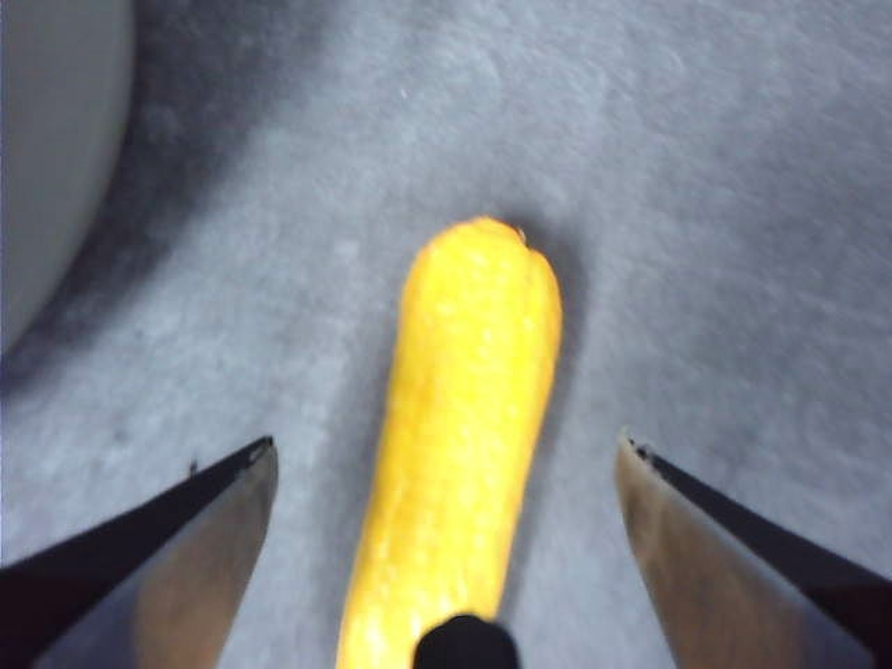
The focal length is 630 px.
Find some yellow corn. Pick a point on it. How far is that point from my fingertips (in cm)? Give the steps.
Where the fingertips would meet: at (462, 483), depth ≈ 12.3 cm
Yellow corn: at (478, 340), depth ≈ 14.7 cm
Forward = object depth − fingertip depth = 14.7 − 12.3 = 2.4 cm
Right of the fingertips ≈ 0.4 cm
Down from the fingertips ≈ -2.8 cm
Total distance = √(forward² + right² + down²) = √(2.4² + 0.4² + (-2.8)²) = 3.7 cm
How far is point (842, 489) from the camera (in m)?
0.172
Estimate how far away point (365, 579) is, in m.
0.145
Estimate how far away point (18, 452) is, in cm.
18.2
